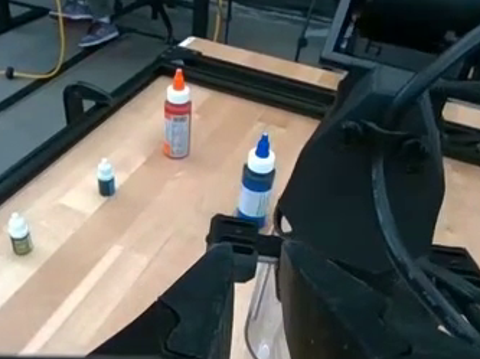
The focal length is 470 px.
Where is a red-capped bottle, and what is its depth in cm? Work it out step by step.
Location: (178, 104)
Endpoints: (176, 158), (179, 70)
Size in pixels = sqrt((179 - 176)^2 + (158 - 70)^2) = 88 px
Real size: about 11.8 cm
Distance from the camera = focal length * real size / size in pixels = 470 * 11.8 / 88 = 63.0 cm
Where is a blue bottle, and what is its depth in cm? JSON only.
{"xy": [258, 176], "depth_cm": 50.0}
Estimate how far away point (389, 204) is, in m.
0.198
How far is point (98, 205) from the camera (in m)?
0.560
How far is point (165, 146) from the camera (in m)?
0.669
